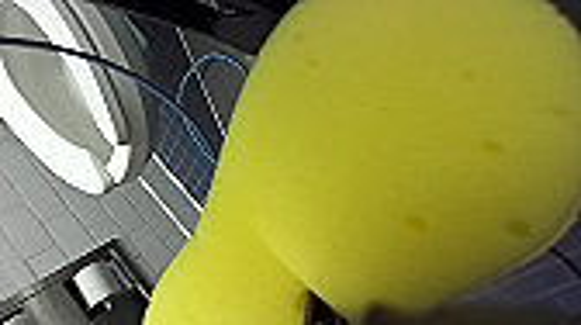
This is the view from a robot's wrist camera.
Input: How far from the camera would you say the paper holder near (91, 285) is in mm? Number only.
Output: 819
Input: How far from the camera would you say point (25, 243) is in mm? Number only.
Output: 850
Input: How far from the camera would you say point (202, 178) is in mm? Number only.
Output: 992
